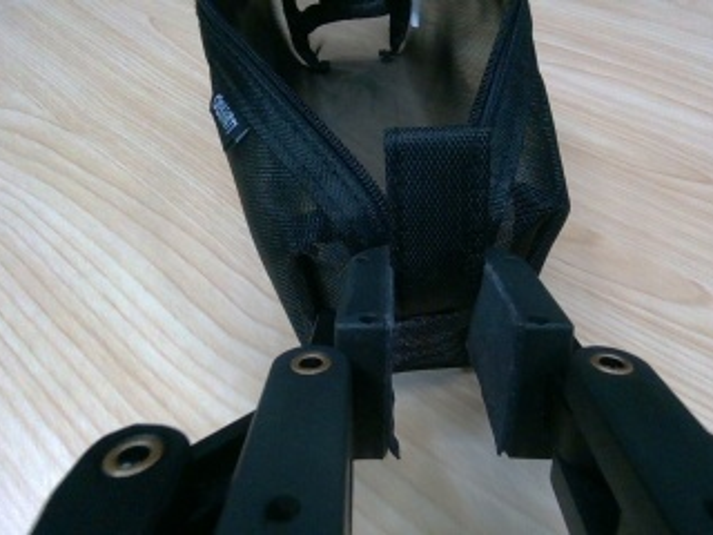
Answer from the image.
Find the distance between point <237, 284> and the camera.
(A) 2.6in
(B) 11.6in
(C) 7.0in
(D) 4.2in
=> C
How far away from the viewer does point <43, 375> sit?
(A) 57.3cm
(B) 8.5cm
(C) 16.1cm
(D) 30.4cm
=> C
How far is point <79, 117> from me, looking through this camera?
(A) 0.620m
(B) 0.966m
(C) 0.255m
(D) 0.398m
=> C
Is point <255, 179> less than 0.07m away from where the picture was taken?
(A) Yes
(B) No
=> B
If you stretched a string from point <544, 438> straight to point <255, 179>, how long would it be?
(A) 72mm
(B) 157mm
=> A
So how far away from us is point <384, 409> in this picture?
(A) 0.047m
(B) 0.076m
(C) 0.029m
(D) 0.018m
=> B
